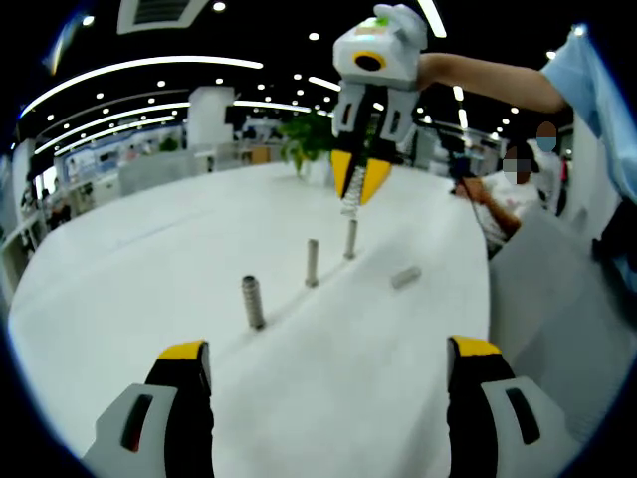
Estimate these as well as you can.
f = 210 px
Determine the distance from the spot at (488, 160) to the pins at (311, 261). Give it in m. 5.832 m.
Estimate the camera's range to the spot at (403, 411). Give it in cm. 11.5 cm.
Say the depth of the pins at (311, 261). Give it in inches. 9.2 in.
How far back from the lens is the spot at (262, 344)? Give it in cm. 16.9 cm.
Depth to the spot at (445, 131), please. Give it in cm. 417.9 cm.
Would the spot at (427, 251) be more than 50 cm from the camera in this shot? No.
